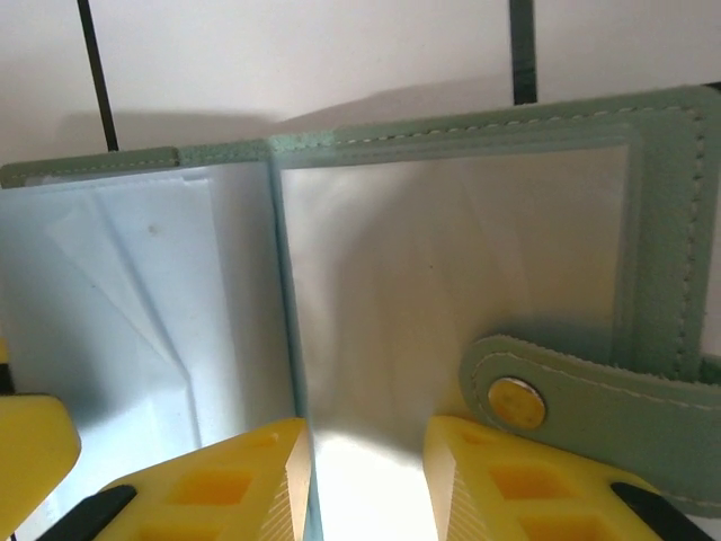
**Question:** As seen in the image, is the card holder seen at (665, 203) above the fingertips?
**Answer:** Yes.

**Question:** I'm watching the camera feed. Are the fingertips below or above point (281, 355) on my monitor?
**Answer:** Below.

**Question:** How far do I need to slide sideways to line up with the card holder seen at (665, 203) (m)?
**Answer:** 0.043 m right.

